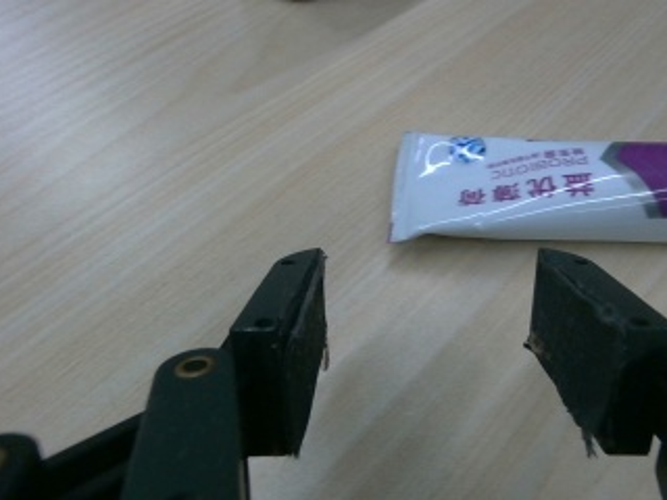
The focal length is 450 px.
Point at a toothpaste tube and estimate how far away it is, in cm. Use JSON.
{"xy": [480, 186], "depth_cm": 14.2}
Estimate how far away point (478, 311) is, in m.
0.133
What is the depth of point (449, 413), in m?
0.118
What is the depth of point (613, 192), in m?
0.128
